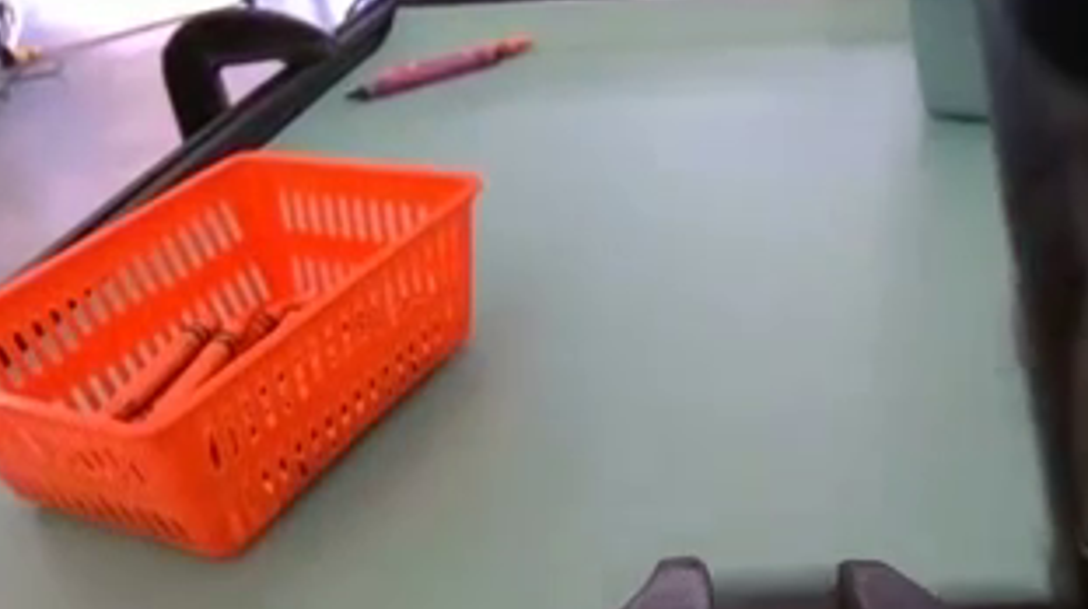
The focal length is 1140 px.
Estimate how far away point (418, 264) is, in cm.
38.4
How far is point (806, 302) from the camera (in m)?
0.430
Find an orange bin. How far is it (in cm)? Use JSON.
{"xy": [327, 236], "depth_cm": 43.8}
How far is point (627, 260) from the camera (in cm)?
47.3
